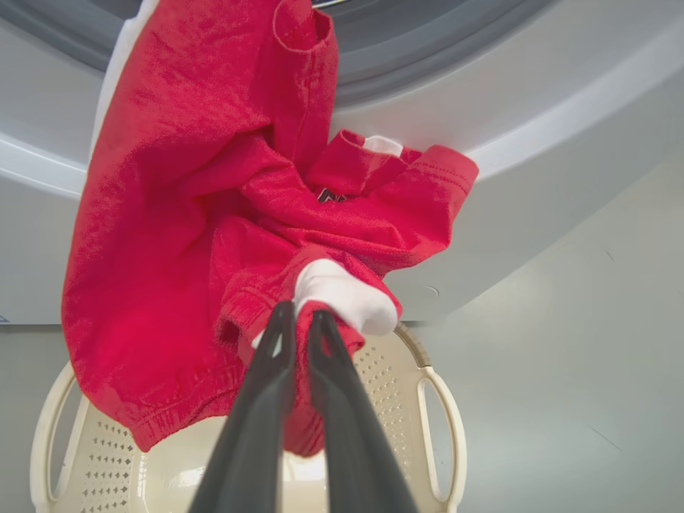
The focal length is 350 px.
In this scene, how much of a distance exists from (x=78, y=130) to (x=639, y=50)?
288mm

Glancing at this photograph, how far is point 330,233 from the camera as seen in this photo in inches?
6.90

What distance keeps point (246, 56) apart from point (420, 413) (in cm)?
28.9

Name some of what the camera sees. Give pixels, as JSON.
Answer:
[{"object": "basket", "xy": [439, 427]}]

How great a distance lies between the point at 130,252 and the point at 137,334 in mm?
43

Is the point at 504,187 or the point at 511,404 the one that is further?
the point at 511,404

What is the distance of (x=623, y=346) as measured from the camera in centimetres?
59.9

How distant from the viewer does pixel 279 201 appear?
0.164 meters

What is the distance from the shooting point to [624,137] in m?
0.225

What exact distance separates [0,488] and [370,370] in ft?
1.130

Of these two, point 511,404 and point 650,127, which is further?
point 511,404

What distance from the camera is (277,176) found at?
0.162m

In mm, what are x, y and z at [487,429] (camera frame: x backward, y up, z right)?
(-436, -207, 172)

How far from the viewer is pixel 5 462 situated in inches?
10.22

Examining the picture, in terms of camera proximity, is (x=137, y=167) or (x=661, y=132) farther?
(x=661, y=132)

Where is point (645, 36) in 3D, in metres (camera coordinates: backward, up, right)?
(-0.179, 0.109, 0.149)

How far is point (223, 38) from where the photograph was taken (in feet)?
0.402

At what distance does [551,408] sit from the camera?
484mm
